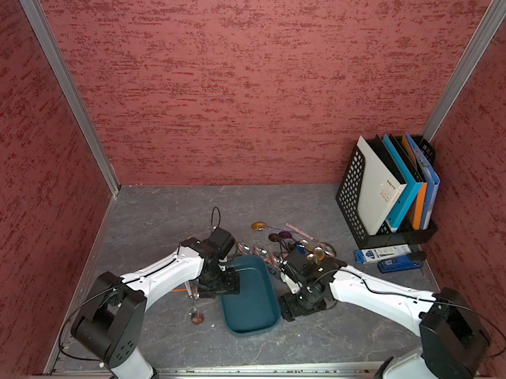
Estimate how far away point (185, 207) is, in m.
1.166
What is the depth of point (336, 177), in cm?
121.9
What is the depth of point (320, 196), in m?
1.212
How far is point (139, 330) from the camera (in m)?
0.481
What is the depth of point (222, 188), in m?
1.232
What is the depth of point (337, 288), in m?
0.584
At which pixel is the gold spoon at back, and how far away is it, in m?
(260, 225), 1.113 m
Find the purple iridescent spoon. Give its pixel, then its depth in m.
(283, 235), 1.077 m
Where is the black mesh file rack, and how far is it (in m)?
(351, 197), 1.067 m
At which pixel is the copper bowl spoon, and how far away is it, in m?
(197, 317), 0.865 m
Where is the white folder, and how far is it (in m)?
(380, 187), 0.872 m
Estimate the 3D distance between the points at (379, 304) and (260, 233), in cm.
59.8
